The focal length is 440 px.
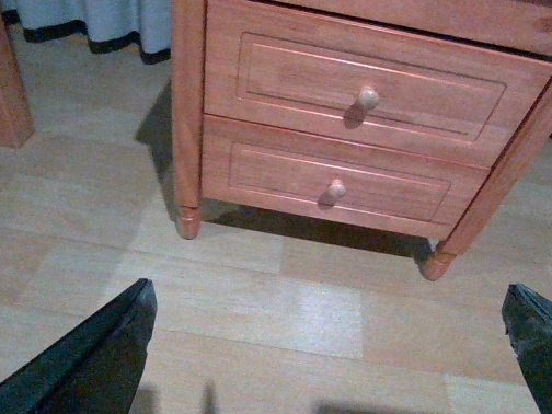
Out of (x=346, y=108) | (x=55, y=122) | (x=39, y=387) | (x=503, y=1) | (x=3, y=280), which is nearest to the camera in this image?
(x=39, y=387)

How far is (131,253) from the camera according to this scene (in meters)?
0.69

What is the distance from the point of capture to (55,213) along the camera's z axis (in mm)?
726

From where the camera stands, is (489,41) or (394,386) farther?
(394,386)

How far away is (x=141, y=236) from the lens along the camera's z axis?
0.71m

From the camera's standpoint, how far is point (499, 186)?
1.808 feet

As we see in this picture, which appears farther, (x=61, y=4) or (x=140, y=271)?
(x=61, y=4)

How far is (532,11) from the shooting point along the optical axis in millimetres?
405

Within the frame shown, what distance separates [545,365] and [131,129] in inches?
36.22

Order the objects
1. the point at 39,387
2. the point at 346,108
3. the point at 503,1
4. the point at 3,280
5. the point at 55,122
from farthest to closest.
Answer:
the point at 55,122
the point at 3,280
the point at 346,108
the point at 503,1
the point at 39,387

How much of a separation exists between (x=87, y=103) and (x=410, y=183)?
731 millimetres

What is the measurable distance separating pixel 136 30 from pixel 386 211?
0.87 m

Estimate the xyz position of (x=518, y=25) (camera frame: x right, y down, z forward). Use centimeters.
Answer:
(23.7, -17.7, 41.6)

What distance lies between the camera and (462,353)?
2.079 ft

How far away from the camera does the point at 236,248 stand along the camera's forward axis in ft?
2.37

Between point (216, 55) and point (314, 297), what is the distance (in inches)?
15.05

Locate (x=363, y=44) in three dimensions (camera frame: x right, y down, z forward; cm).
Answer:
(9.0, -16.8, 44.7)

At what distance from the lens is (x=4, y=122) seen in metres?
0.79

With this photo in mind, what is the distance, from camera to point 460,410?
0.57 meters

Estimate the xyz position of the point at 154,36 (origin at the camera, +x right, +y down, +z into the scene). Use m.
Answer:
(-0.297, -0.419, 1.080)

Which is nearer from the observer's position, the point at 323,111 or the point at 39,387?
the point at 39,387

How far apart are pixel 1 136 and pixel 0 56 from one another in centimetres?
15.5

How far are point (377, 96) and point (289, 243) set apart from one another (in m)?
0.33
